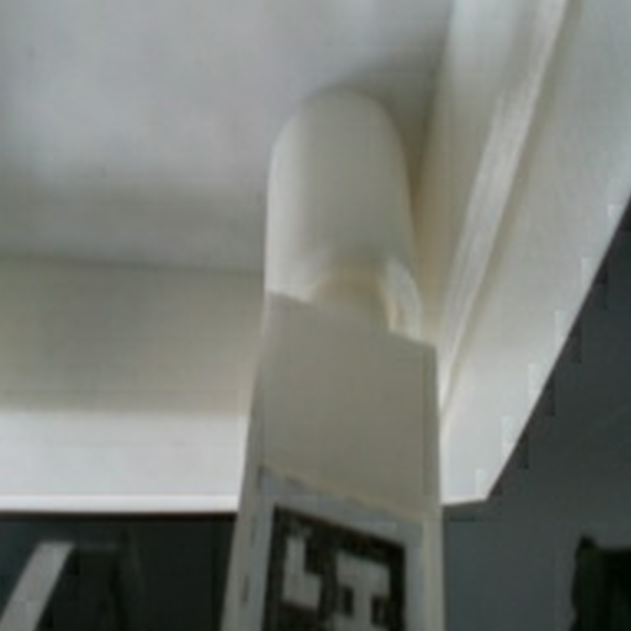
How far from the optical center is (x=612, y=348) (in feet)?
0.537

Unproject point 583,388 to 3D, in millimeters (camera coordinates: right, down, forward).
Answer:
(89, 14, 174)

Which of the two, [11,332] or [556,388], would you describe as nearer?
[11,332]

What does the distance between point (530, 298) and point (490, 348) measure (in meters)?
0.011

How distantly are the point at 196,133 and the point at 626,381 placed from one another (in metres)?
0.147

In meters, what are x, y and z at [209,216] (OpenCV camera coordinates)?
(-0.025, -0.013, 0.122)

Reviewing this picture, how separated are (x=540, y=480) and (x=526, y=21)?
152 mm

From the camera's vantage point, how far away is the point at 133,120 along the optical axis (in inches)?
4.30

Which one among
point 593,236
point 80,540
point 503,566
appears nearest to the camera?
point 593,236

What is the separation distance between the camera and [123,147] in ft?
0.368

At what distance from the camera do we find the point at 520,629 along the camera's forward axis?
0.278 meters

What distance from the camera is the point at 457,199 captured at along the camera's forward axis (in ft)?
0.316

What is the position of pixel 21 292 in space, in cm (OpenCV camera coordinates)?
(-6.8, -0.3, 12.3)

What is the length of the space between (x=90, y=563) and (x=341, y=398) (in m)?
0.039

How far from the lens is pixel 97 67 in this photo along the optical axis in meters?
0.103

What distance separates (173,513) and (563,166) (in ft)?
0.518

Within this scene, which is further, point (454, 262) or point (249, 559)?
point (454, 262)

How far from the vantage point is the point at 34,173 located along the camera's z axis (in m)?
0.114

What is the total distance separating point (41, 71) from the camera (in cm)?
10.3

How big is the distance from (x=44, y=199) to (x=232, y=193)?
4.2cm

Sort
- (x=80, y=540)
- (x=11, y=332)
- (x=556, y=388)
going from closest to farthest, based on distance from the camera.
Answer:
1. (x=11, y=332)
2. (x=556, y=388)
3. (x=80, y=540)

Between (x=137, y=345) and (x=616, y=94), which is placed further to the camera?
(x=137, y=345)

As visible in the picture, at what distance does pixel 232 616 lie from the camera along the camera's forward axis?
0.231 ft
